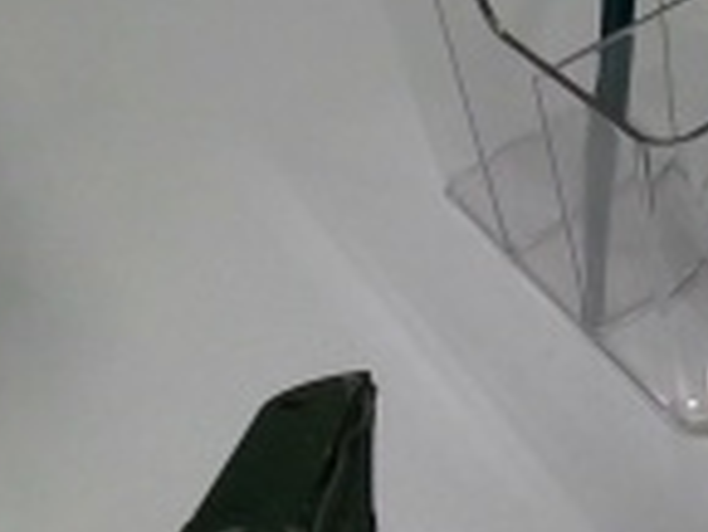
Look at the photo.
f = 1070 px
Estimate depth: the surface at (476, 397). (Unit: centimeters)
about 26.8 cm
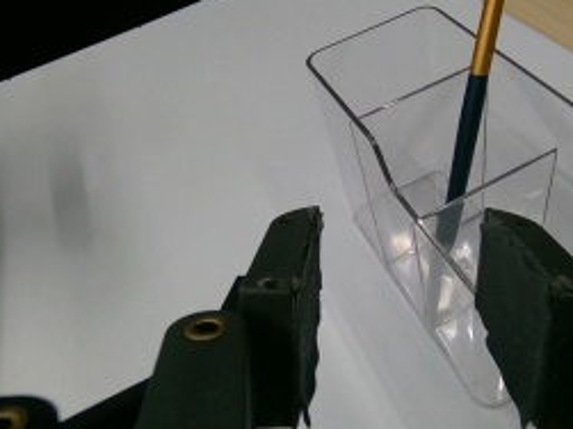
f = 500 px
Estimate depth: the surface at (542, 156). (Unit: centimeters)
about 16.3 cm
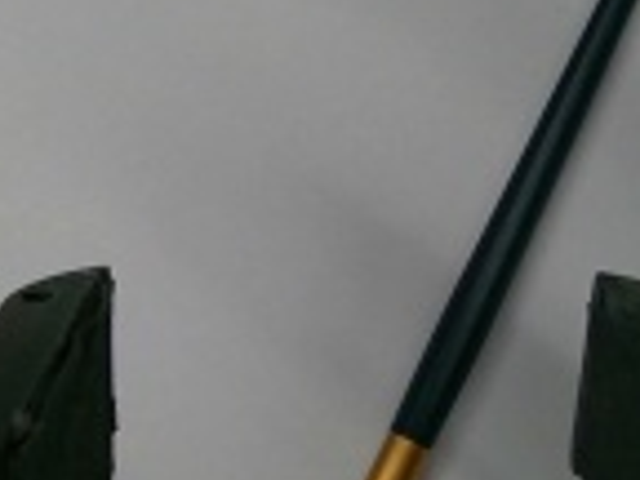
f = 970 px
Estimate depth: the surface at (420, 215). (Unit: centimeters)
about 16.9 cm
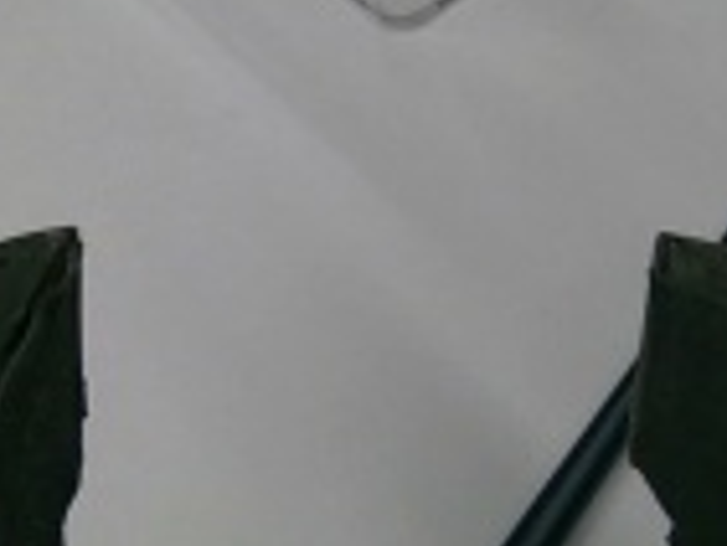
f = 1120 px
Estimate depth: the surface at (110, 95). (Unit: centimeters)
about 26.3 cm
